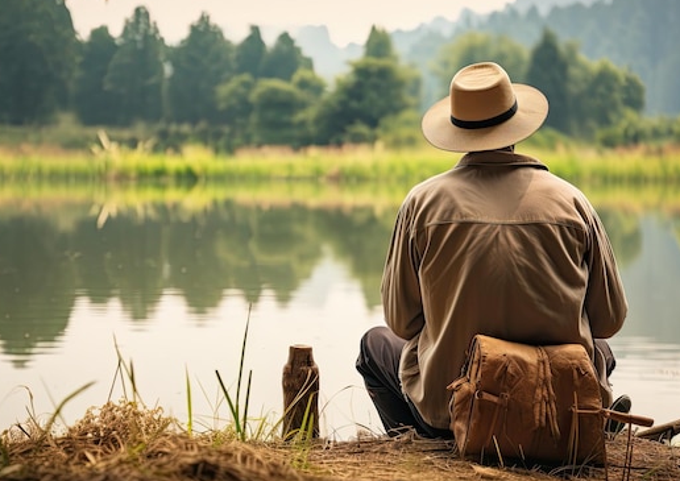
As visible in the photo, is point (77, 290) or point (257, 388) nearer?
point (257, 388)

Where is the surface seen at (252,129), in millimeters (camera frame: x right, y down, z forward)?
(-2607, -3292, 36977)

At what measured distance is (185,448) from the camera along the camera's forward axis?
8.39 ft

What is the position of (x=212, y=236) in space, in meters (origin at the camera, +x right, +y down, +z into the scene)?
(-1.82, -0.06, 17.75)

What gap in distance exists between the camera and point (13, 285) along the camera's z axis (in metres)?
12.2

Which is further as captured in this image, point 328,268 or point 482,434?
point 328,268

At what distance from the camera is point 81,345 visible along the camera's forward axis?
8.75m

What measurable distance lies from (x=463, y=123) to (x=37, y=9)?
3307cm

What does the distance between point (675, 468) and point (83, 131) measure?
1266 inches

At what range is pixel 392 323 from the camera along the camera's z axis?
377 centimetres

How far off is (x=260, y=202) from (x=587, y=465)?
76.7 feet

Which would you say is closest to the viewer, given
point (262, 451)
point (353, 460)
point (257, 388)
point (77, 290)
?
point (262, 451)

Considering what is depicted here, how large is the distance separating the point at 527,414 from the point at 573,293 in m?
0.37

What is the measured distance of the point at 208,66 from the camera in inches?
1441

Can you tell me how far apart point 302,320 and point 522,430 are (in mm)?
6745

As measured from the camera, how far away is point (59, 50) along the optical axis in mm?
35137

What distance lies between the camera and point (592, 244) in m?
3.53

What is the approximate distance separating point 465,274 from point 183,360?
5029 mm

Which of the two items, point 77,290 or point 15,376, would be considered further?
point 77,290

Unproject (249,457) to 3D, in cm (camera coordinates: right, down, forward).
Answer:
(-17, 41, 235)

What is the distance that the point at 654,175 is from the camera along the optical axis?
101 feet

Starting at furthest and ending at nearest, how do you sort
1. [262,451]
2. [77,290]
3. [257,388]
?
[77,290] → [257,388] → [262,451]

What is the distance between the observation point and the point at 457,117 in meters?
3.72
